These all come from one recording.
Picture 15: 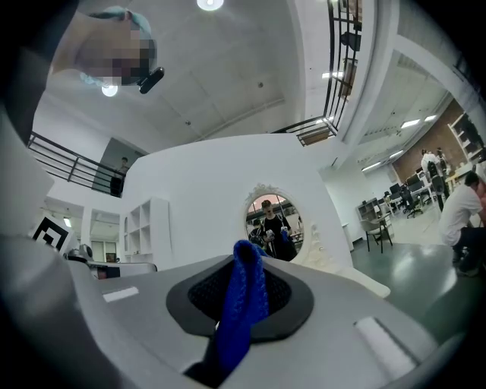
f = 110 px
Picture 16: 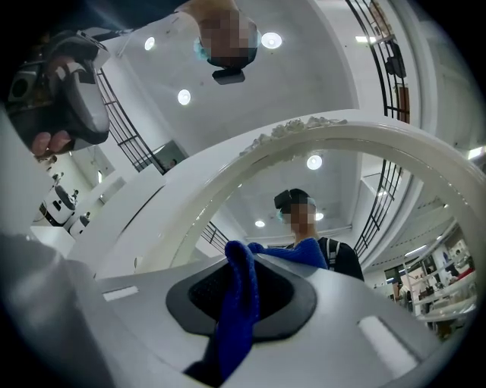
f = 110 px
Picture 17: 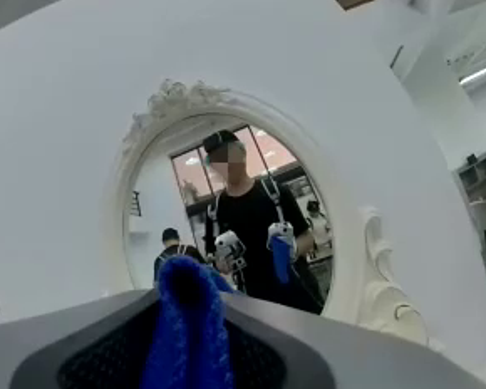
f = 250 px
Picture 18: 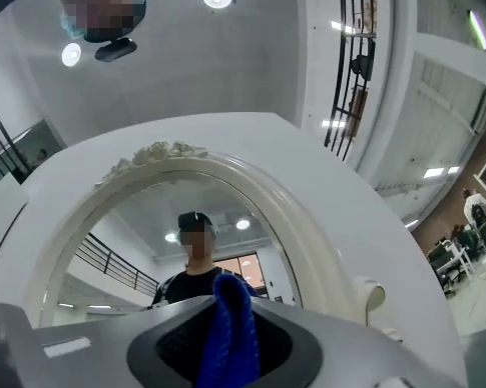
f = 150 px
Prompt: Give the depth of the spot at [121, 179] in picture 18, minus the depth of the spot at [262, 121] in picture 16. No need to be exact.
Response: -121 in

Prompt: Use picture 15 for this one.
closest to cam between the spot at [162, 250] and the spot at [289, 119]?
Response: the spot at [162, 250]

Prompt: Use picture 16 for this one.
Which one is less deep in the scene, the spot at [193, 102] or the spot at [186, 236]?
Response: the spot at [186, 236]

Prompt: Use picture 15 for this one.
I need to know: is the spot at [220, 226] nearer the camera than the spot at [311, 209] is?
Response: no

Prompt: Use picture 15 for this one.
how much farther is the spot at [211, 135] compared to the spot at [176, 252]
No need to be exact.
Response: 143 in

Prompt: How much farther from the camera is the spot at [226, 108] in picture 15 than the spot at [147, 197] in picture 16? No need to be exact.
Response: 117 in

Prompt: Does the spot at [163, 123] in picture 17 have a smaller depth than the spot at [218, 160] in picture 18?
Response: no

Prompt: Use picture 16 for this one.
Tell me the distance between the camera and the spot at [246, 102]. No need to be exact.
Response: 120 in

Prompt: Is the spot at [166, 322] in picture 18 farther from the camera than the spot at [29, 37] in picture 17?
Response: no

